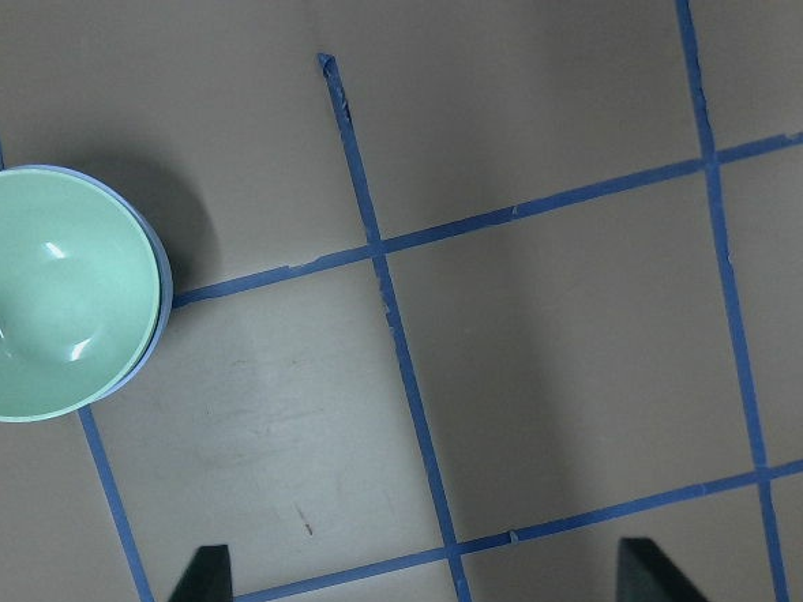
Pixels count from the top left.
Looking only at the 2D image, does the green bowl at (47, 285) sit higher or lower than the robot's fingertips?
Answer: higher
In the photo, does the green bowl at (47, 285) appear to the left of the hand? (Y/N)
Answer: Y
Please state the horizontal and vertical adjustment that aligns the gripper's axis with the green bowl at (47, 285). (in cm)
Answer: 23.8 to the left / 5.8 up
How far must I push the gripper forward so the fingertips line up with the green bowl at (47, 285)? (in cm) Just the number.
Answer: 28.7
